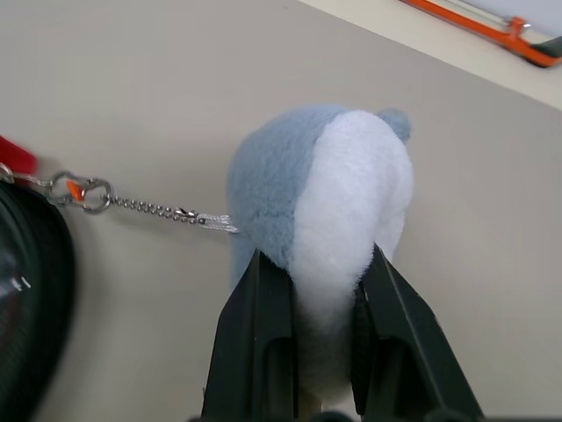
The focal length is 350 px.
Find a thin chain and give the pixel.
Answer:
(146, 208)

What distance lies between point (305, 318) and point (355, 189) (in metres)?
0.027

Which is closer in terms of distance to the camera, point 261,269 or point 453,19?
point 261,269

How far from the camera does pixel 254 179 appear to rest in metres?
0.082

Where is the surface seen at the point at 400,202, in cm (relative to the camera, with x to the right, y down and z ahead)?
(3.4, -0.2, 9.3)

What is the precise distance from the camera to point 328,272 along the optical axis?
64 millimetres

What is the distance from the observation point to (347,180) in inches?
2.67

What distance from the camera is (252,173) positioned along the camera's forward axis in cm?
8.3

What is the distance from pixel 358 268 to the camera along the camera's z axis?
0.215 ft

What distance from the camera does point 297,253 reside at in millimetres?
66

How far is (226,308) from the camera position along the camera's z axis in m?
0.064

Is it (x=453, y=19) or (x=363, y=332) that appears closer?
(x=363, y=332)

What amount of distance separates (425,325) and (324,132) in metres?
0.043

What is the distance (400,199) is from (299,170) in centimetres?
3.5

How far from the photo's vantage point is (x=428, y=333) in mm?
60

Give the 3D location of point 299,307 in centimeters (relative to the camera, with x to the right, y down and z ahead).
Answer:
(0.5, 1.9, 6.7)

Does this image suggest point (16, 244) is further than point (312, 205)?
Yes

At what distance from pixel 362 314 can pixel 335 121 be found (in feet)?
0.134
